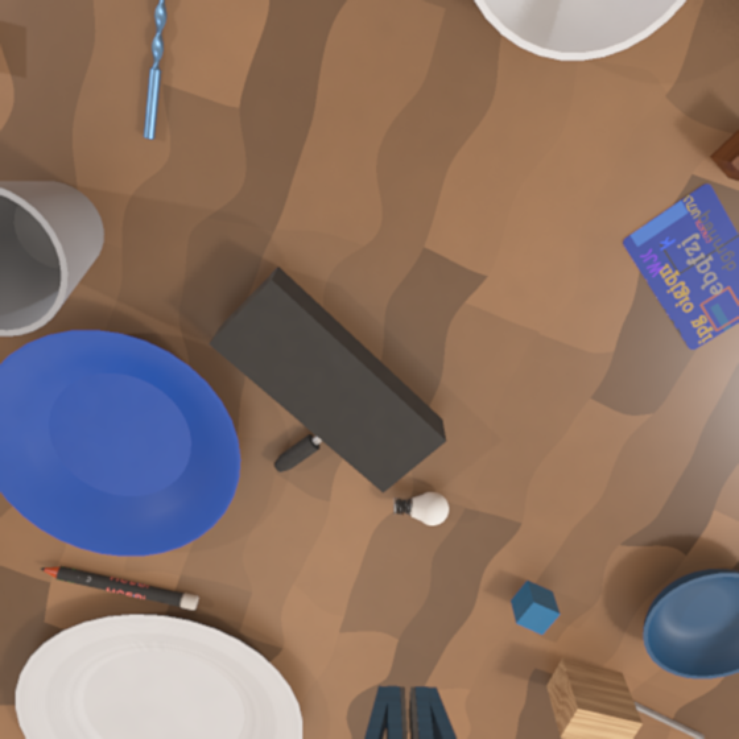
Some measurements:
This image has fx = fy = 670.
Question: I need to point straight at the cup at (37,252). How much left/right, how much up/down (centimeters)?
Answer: Roughly 19.7 cm to the left and 0.6 cm up.

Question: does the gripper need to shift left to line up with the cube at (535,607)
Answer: No.

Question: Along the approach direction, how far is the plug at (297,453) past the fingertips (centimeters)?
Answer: 28.6 cm forward.

